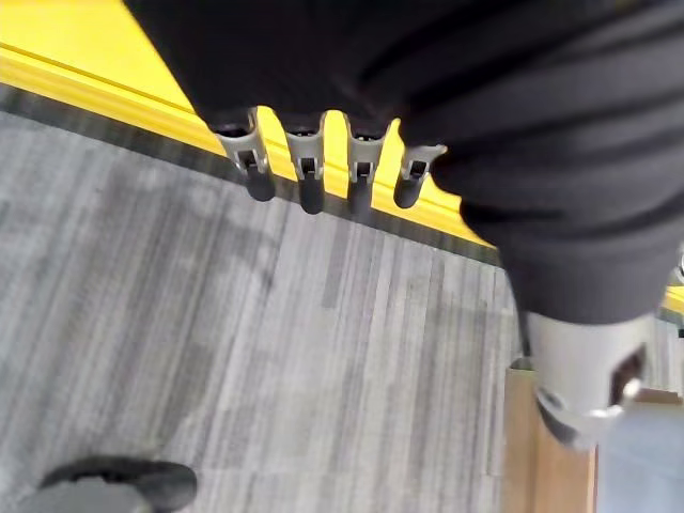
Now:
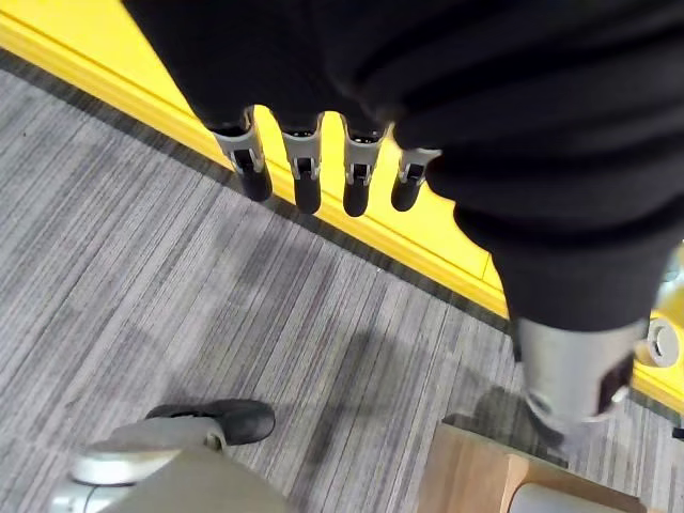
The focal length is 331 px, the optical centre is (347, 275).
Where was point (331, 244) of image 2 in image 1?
[389, 234]
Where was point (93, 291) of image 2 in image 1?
[214, 327]
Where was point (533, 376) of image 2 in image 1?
on the gripper
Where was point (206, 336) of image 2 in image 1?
[315, 340]
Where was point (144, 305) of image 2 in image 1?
[259, 327]
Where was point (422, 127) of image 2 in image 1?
on the gripper
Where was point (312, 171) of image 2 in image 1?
on the gripper
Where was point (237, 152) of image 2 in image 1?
on the gripper
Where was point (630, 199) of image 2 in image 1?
on the gripper
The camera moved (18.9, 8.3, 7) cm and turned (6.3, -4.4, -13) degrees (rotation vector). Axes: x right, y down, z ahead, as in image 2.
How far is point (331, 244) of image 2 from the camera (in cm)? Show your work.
Same point in image 1: (389, 234)
Lens distortion: small
With the camera's turn undone = (389, 234) rotated by (-6.3, 4.4, 13) degrees = (419, 283)
Shift in x = 419 - 331 = 88 px
Pixels from centre = 419 - 347 = 72 px
Depth = (focal length × move right - pixels from centre × move ahead) / shift = (331 × 18.9 - 72 × 7) / 88 = (6255.9 - 504) / 88 = 5751.9 / 88 = 65.4 cm
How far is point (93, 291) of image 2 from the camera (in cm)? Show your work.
Same point in image 1: (214, 327)
Lens distortion: small
With the camera's turn undone = (214, 327) rotated by (-6.3, 4.4, 13) degrees = (228, 334)
Shift in x = 228 - 93 = 135 px
Pixels from centre = 228 - 347 = -119 px
Depth = (focal length × move right - pixels from centre × move ahead) / shift = (331 × 18.9 - (-119) × 7) / 135 = (6255.9 - (-833)) / 135 = 7088.9 / 135 = 52.5 cm
